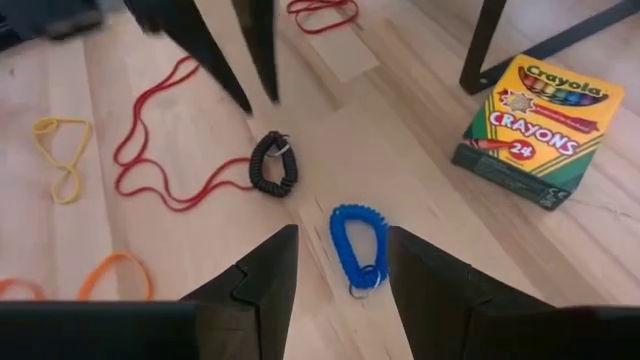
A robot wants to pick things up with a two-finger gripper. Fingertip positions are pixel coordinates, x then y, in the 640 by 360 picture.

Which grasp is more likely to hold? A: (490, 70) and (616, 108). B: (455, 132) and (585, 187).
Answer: B

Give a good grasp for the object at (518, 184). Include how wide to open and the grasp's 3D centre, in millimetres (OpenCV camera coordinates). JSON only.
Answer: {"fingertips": [[457, 130], [593, 167]], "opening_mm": 89, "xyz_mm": [145, -24, 229]}

